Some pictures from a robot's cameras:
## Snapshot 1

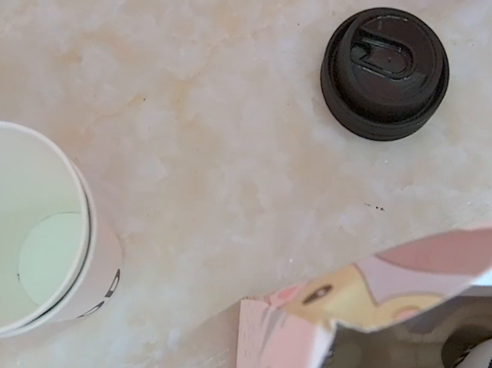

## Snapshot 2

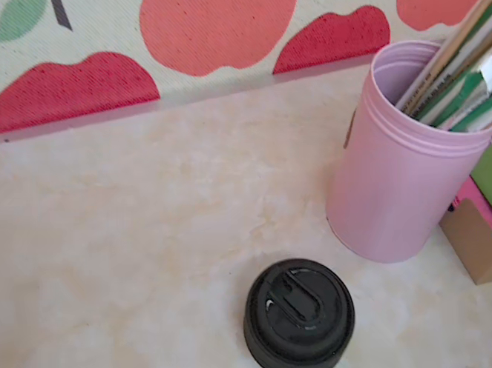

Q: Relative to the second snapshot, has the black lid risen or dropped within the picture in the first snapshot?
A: Risen.
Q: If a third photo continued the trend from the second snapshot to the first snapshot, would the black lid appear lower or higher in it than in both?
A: Higher.
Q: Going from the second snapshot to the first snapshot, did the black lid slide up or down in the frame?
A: Up.
